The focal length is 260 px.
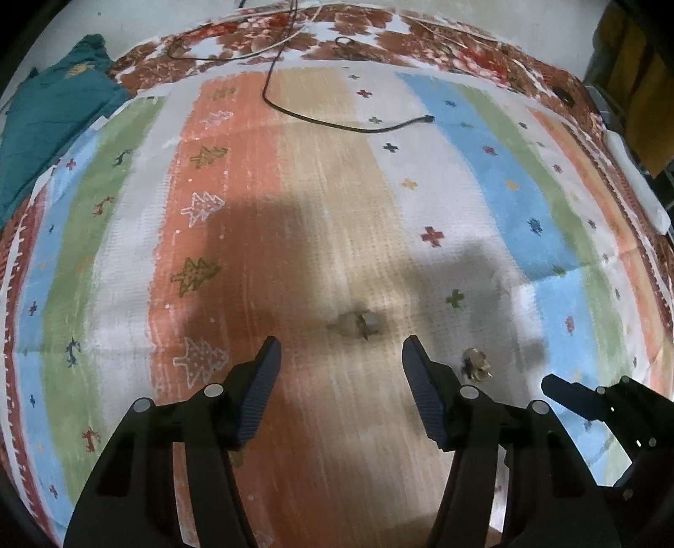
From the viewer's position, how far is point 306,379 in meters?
0.158

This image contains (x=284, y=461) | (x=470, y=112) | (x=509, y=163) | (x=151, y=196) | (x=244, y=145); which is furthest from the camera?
(x=470, y=112)

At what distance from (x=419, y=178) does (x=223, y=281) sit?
200 mm

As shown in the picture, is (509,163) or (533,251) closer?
(533,251)

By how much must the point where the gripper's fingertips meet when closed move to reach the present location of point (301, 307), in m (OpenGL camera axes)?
(-0.027, 0.015, -0.046)

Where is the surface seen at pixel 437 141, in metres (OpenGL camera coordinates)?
(0.114, 0.162, -0.263)

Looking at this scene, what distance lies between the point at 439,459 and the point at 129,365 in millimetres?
238

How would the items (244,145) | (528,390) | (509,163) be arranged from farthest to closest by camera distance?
(509,163) → (244,145) → (528,390)

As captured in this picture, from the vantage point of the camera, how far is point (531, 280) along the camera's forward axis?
198 millimetres

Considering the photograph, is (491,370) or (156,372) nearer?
(156,372)

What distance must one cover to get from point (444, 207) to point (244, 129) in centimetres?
22.6

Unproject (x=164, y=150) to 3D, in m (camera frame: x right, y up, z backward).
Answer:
(-0.205, 0.148, -0.222)

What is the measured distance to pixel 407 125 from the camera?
26.8 centimetres

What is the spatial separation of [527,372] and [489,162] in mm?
243

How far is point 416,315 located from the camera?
0.181 metres

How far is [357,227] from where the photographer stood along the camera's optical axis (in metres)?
0.204

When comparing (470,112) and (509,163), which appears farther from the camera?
(470,112)

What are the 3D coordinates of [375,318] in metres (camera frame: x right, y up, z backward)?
(0.024, -0.028, -0.178)

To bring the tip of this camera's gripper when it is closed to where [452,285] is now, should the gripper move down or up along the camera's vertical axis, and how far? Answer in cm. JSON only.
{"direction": "up", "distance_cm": 2.9}

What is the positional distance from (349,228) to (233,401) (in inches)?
6.24

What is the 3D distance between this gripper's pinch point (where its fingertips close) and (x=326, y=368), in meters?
0.041

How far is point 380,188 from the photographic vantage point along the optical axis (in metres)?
0.223

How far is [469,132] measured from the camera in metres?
0.283

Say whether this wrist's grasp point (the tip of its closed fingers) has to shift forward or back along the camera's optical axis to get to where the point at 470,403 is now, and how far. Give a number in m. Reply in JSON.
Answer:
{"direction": "back", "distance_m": 0.060}

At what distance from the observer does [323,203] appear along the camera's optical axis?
0.211 metres

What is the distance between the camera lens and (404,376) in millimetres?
165

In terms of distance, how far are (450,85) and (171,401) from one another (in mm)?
585
